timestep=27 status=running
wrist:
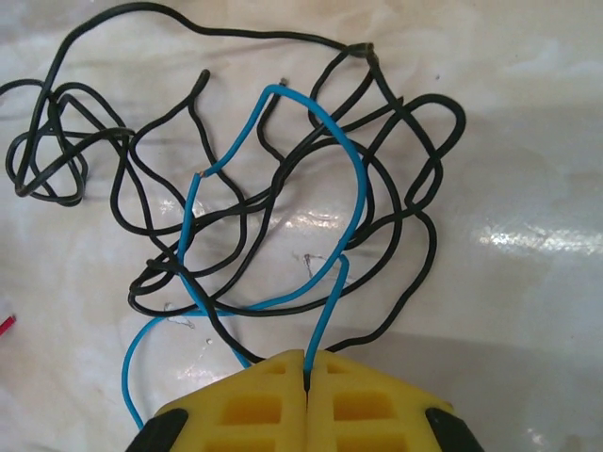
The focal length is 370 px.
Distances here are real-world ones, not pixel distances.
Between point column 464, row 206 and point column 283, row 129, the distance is 53mm.
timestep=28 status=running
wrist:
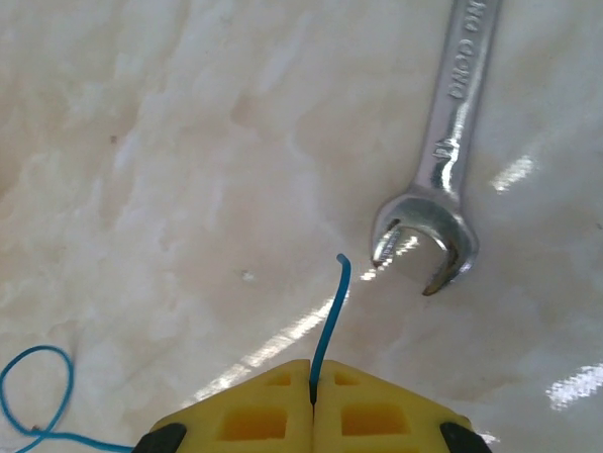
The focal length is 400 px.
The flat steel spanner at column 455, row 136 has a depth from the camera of 113mm.
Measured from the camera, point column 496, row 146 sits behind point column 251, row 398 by 41mm.
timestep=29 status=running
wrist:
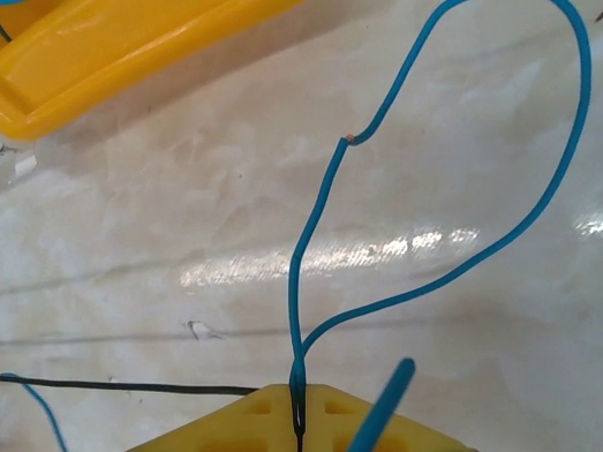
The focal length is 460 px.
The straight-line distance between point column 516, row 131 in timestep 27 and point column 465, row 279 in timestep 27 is 39mm.
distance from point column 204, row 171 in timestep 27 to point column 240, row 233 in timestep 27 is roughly 21mm
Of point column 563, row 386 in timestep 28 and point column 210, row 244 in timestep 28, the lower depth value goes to point column 563, row 386 in timestep 28.
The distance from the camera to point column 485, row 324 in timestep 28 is 114mm.
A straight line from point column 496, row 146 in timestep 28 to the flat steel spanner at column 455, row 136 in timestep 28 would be 12mm long.
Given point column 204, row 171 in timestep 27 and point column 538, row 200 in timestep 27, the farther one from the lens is point column 204, row 171 in timestep 27.
